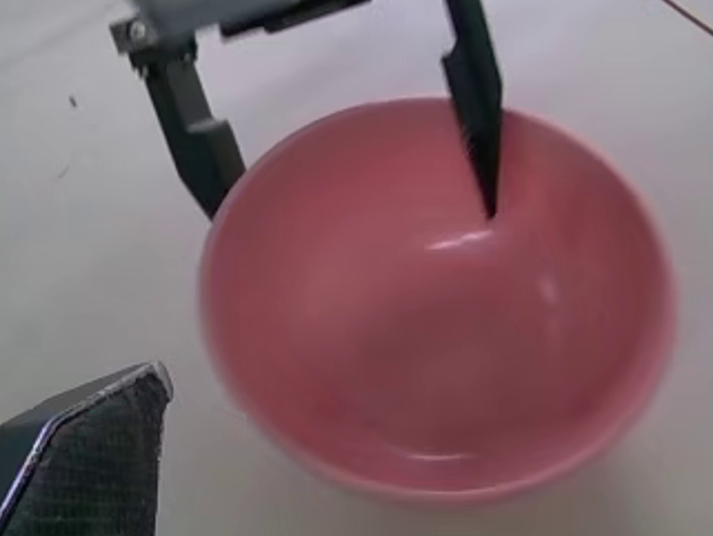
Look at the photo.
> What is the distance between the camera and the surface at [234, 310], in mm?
Approximately 245 millimeters
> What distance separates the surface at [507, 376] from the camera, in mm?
Approximately 265 millimeters
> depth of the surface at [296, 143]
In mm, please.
Approximately 260 millimeters
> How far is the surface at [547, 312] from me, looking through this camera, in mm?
Approximately 270 millimeters
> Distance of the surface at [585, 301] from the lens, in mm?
Approximately 263 millimeters
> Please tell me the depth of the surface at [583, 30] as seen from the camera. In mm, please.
Approximately 368 millimeters
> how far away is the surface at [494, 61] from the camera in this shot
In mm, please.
Approximately 245 millimeters
